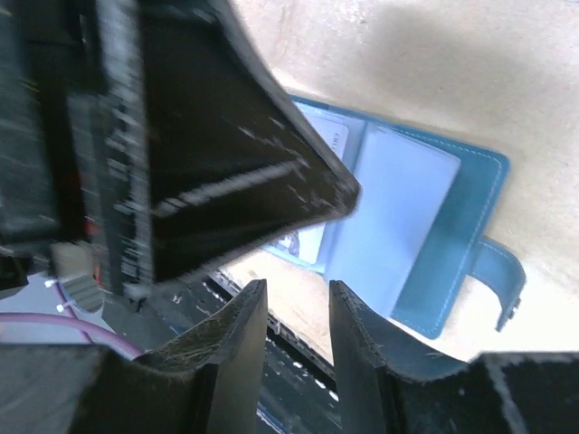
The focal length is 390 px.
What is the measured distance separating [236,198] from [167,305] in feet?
0.860

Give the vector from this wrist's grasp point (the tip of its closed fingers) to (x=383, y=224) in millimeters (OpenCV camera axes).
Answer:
(48, -24, 62)

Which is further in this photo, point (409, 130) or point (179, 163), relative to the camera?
point (409, 130)

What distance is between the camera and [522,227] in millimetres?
184

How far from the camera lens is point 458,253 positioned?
0.192 metres

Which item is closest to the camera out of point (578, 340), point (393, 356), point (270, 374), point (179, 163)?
point (393, 356)

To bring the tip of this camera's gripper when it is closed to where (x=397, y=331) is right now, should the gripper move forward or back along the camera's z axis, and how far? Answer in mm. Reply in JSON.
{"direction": "back", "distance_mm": 57}

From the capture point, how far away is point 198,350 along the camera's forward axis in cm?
7.8

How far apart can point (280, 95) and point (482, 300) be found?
164mm

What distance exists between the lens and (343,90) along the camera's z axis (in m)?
0.219

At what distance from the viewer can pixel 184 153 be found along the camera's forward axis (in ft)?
0.320

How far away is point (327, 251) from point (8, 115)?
0.181 meters

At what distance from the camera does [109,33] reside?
0.067 metres

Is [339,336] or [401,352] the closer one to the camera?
[401,352]

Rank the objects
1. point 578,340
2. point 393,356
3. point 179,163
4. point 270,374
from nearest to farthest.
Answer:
point 393,356, point 179,163, point 578,340, point 270,374

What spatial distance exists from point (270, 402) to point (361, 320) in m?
0.240

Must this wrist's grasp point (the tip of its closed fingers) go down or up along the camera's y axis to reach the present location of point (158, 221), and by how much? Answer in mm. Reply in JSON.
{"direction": "up", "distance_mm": 27}

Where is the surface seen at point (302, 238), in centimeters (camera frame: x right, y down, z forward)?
(0.8, 1.3, 24.0)

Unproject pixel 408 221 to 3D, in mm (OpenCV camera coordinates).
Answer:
(61, 3, 200)

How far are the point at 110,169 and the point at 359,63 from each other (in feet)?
0.554

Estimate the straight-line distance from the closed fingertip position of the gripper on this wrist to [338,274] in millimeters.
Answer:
89

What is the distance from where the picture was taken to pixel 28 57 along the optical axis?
7.2 cm

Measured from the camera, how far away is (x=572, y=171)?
0.169m

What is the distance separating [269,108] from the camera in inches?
4.08

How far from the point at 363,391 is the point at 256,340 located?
0.147 ft

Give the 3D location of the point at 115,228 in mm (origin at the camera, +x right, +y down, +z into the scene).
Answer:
(-36, 2, 83)

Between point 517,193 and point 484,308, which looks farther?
point 484,308
